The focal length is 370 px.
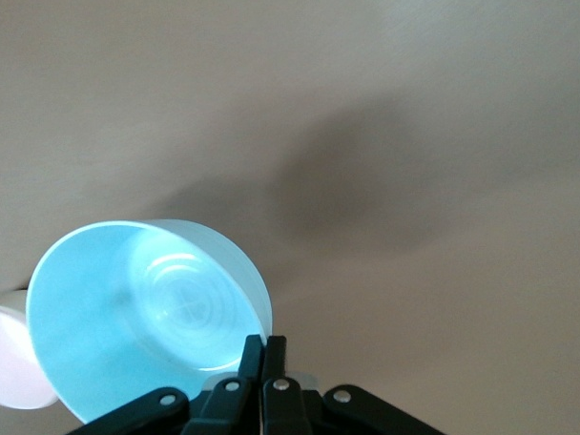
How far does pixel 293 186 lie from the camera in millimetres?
292

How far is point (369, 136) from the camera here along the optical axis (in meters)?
0.27

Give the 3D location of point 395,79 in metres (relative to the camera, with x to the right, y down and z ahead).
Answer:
(0.072, -0.094, 0.251)

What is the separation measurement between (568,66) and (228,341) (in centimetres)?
27.0

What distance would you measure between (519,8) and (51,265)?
0.30 meters

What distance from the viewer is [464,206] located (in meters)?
0.28

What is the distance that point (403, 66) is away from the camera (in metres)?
0.25

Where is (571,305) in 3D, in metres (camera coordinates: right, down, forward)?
(0.225, 0.071, 0.291)

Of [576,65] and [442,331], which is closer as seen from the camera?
[576,65]

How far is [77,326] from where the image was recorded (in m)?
0.18

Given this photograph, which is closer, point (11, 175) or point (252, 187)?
point (252, 187)

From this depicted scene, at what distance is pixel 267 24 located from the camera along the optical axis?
0.25 m

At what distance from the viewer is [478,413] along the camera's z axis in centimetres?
34.5

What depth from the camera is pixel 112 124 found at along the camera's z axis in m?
0.30

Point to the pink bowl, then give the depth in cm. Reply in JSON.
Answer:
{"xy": [8, 358], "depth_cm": 34.4}

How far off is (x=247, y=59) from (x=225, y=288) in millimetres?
162

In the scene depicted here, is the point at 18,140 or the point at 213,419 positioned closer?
the point at 213,419

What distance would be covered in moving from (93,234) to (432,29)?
0.23 metres
